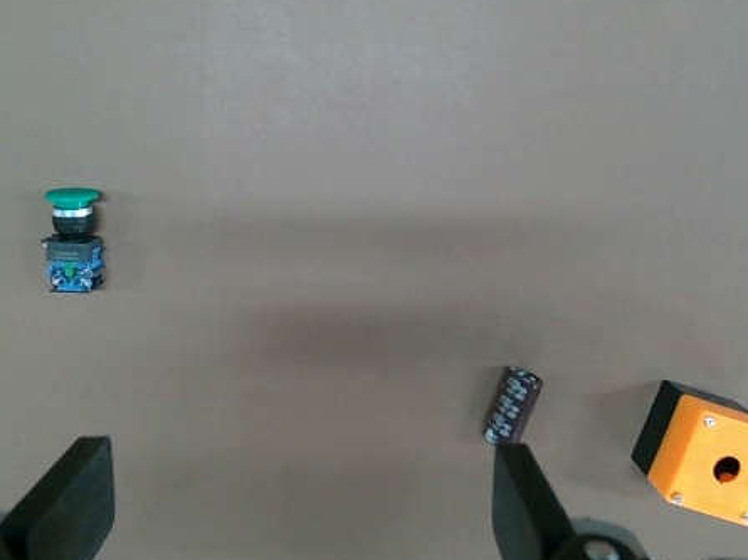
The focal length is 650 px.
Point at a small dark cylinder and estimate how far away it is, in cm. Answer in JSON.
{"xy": [513, 406], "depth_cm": 51.8}
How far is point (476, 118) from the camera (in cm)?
50.8
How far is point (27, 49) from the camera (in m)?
0.497
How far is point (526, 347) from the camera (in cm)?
53.7
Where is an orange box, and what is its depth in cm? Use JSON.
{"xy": [711, 451], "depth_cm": 48.8}
